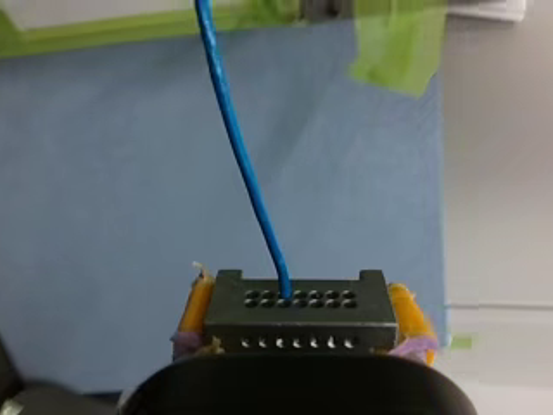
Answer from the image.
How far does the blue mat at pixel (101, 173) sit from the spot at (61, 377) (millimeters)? 363 mm
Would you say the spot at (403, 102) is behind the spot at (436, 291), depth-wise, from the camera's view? no
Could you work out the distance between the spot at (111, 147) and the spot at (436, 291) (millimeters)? 464 mm
